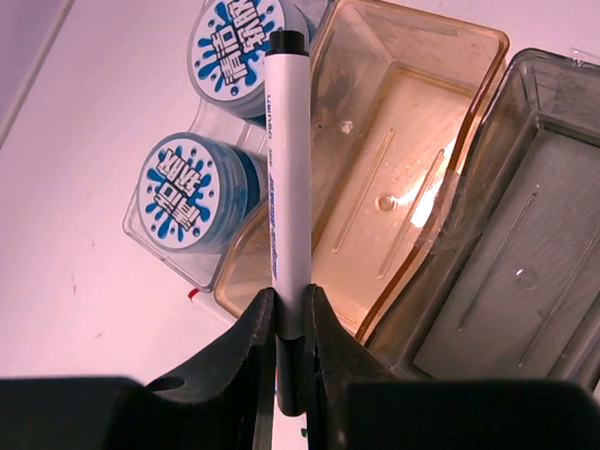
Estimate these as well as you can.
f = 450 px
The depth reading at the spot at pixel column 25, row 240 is 0.44 meters.
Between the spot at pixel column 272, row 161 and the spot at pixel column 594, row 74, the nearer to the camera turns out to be the spot at pixel column 272, row 161.
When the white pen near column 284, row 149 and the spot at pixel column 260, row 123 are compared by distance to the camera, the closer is the white pen near column 284, row 149.
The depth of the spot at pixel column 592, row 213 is 0.20 meters.
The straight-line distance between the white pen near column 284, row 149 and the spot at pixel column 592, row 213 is 0.16 meters.
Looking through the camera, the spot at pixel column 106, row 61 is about 0.40 meters away.
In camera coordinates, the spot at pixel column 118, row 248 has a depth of 0.37 meters.
